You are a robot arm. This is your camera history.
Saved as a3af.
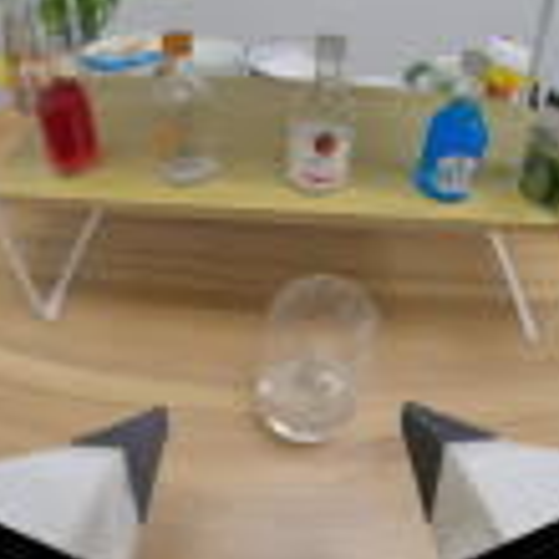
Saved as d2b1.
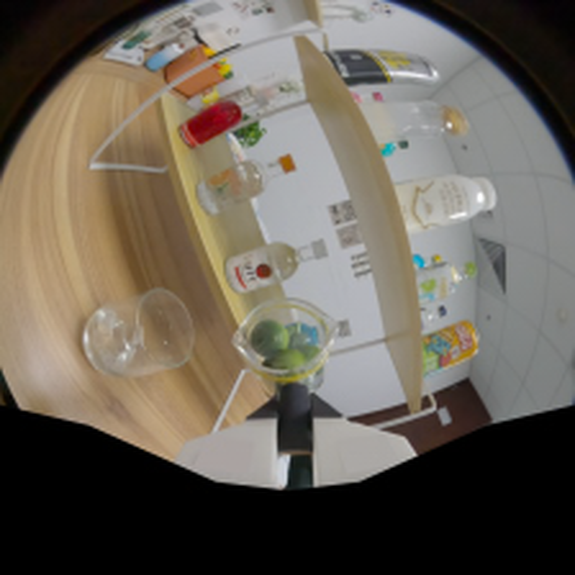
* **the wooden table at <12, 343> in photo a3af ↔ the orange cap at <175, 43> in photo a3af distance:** 0.317 metres
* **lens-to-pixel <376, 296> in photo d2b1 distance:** 2.068 metres
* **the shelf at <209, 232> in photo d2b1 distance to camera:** 0.203 metres
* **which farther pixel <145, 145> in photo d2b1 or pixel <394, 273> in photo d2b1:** pixel <145, 145> in photo d2b1
